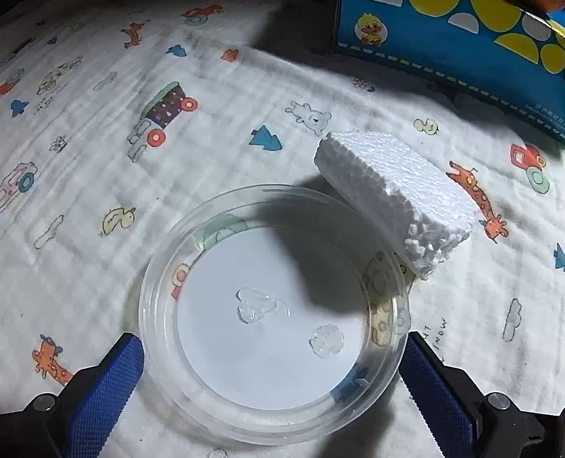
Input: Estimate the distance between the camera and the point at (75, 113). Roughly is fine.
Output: 171 mm
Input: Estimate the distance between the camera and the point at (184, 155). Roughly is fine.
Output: 154 mm
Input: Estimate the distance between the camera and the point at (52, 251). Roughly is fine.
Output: 126 mm
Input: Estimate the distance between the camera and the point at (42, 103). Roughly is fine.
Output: 177 mm
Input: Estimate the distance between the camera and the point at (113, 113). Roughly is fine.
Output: 169 mm
